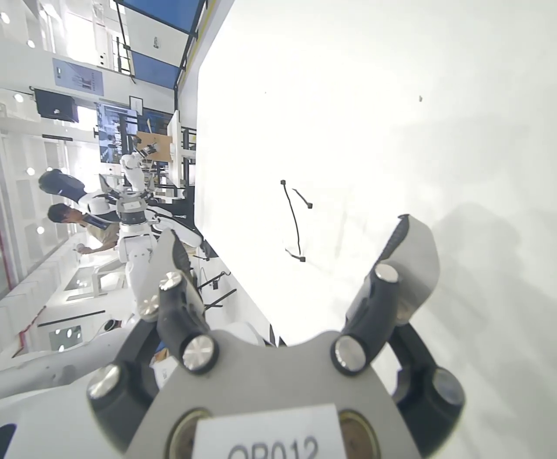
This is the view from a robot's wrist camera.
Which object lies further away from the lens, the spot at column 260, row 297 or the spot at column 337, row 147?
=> Probably the spot at column 260, row 297.
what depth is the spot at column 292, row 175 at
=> Approximately 25.4 cm.
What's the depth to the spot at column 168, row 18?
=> About 255.2 cm.
